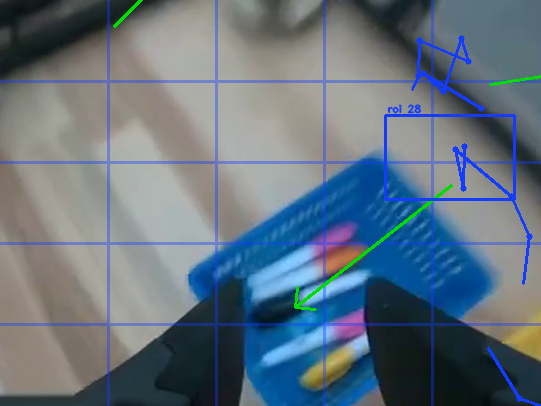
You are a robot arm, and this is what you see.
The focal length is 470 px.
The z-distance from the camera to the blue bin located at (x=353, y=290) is 32.8 centimetres.
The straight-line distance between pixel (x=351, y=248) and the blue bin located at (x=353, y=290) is 3.0 centimetres.
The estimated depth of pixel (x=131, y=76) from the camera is 40.6 centimetres.
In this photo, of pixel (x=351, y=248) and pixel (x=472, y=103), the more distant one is pixel (x=472, y=103).
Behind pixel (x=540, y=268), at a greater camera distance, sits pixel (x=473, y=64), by 6.2 centimetres.
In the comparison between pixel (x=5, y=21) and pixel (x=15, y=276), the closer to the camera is pixel (x=15, y=276).
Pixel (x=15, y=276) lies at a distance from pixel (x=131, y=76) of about 19.0 centimetres.
